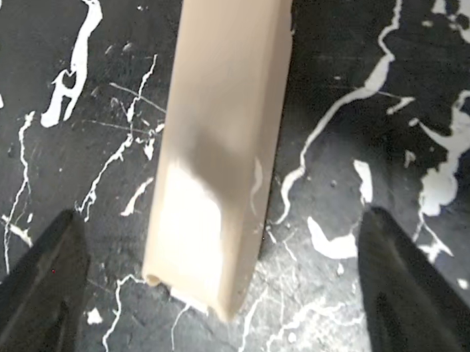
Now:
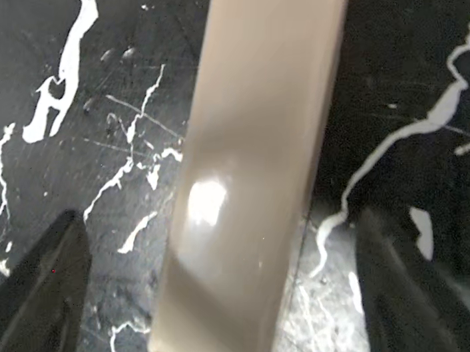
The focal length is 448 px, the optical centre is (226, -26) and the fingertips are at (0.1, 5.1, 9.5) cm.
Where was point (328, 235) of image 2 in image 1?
[290, 187]
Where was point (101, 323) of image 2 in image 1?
[108, 277]
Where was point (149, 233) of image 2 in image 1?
[146, 197]
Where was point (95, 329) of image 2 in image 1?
[103, 283]
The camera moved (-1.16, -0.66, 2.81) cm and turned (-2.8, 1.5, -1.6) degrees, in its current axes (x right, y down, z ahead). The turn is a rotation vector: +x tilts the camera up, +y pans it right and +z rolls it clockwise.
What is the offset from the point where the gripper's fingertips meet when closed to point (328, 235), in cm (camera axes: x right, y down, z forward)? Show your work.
Match in image 1: (290, 187)
Lens distortion: small
With the camera's turn undone = (290, 187) rotated by (2.8, -1.5, 1.6) degrees = (271, 162)
Parallax in y = 162 - 235 = -73 px
Pixels from centre = 162 - (-26) = 188 px
Depth = (focal length * move down - pixels from centre * move ahead) / parallax = (448 * (-0.66) - 188 * 2.81) / (-73) = (-295.68 - 528.28) / (-73) = -823.96 / (-73) = 11.3 cm
Right of the camera ≈ 2.6 cm
Down from the camera ≈ 6.1 cm
Offset = (right, down, depth) - fingertips = (2.6, 6.1, 11.3) - (0.1, 5.1, 9.5) = (2.5, 1.0, 1.8) cm
Is that point where the fingertips would close? maybe
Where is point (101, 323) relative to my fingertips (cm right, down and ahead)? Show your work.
Match in image 1: (108, 277)
Lens distortion: small
With the camera's turn undone = (108, 277) rotated by (2.8, -1.5, 1.6) degrees = (91, 245)
Parallax in y = 245 - 323 = -78 px
Pixels from centre = 245 - (-26) = 271 px
Depth = (focal length * move down - pixels from centre * move ahead) / parallax = (448 * (-0.66) - 271 * 2.81) / (-78) = (-295.68 - 761.51) / (-78) = -1057.19 / (-78) = 13.6 cm
Right of the camera ≈ -3.8 cm
Down from the camera ≈ 9.9 cm
Offset = (right, down, depth) - fingertips = (-3.8, 9.9, 13.6) - (0.1, 5.1, 9.5) = (-3.9, 4.8, 4.1) cm
Is that point where the fingertips would close? no
